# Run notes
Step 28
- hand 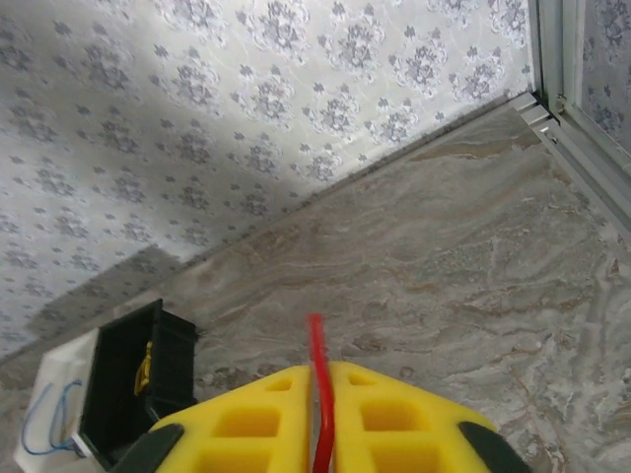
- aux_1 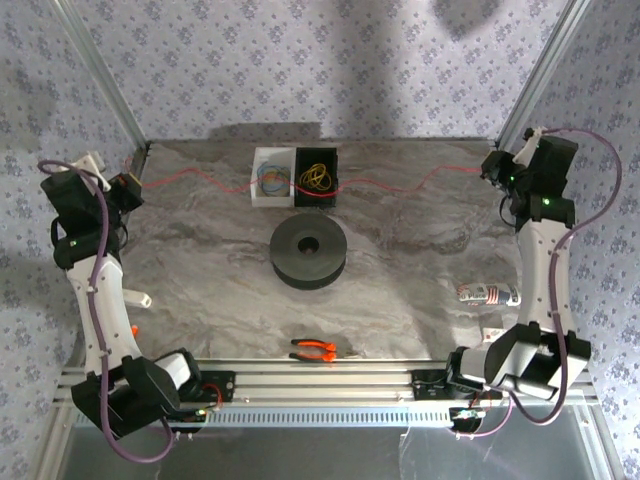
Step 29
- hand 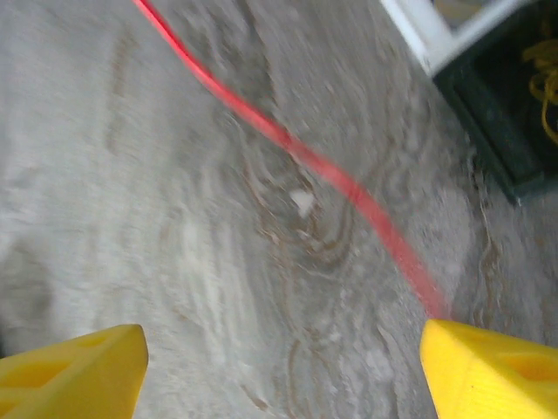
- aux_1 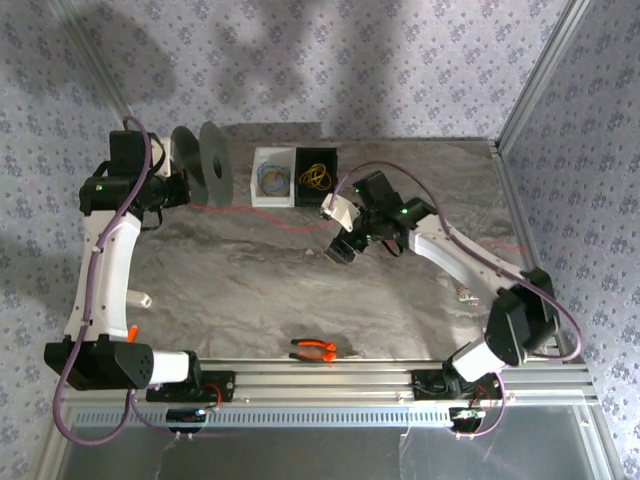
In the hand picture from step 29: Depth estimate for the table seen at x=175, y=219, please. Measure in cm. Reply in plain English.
Estimated at 27 centimeters.
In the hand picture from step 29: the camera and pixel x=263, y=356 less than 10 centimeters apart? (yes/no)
no
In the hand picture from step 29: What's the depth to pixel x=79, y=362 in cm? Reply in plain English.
The depth is 7 centimeters.
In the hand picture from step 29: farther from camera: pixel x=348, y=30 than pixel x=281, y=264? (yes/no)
yes
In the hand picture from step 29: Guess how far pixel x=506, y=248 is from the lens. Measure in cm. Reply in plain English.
I'd say 27 centimeters.
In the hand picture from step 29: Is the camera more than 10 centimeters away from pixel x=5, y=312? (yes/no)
yes
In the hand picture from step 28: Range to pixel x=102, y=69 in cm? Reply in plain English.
39 centimeters, roughly.
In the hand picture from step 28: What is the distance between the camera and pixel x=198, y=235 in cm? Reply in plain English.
Approximately 61 centimeters.
